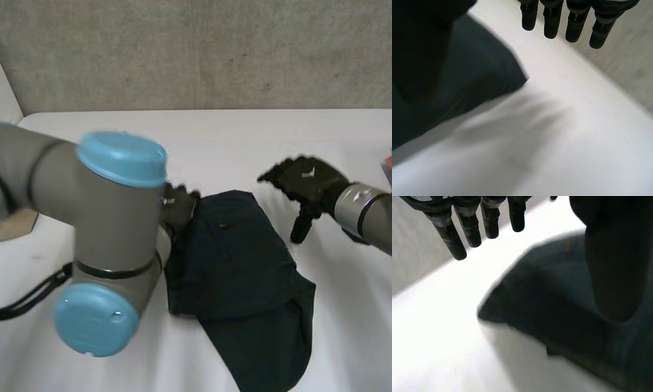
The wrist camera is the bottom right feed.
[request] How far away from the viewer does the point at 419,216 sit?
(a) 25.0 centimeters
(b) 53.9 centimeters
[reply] b
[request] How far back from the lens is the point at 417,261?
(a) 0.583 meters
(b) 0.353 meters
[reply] a
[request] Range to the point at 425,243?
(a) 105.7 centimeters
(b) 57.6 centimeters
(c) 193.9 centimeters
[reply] b
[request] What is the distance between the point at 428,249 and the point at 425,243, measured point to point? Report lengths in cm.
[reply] 2.2 centimeters
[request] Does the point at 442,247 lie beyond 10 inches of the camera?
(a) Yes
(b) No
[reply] a
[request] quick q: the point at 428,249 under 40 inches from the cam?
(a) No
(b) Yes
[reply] b
